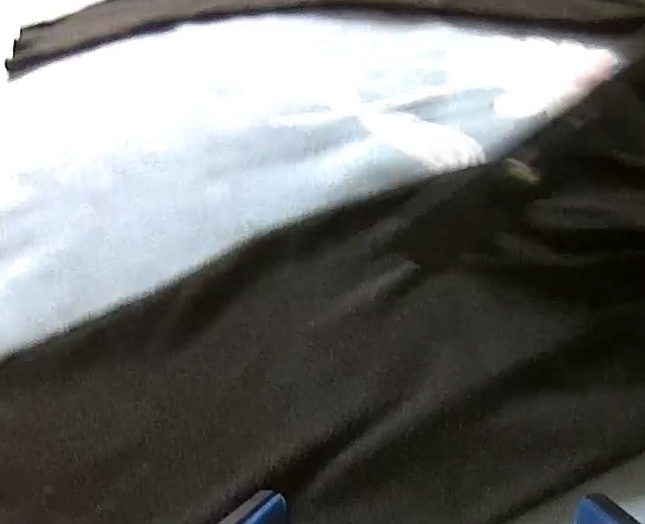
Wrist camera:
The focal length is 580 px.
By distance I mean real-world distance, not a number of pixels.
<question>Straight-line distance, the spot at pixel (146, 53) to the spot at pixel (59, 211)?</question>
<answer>0.164 meters</answer>
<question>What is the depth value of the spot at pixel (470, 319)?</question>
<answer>0.203 meters</answer>
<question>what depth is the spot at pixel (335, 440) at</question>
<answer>0.172 meters</answer>
